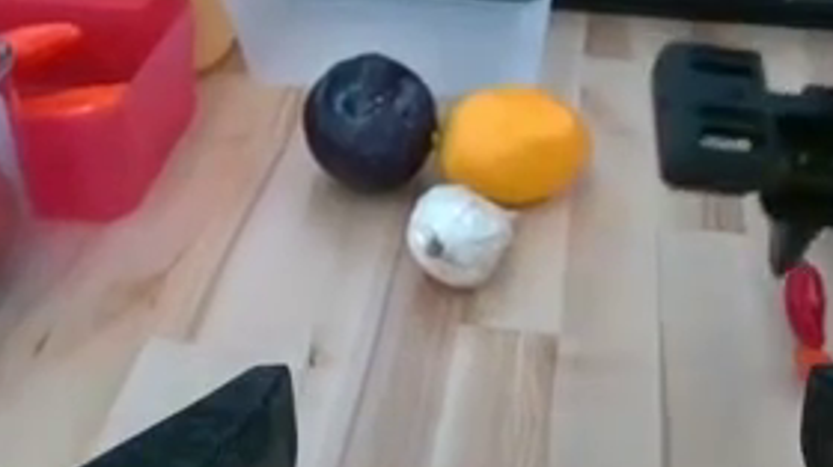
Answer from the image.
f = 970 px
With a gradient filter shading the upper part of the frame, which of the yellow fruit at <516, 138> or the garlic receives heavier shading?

the yellow fruit

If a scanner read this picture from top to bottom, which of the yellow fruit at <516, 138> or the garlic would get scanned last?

the garlic

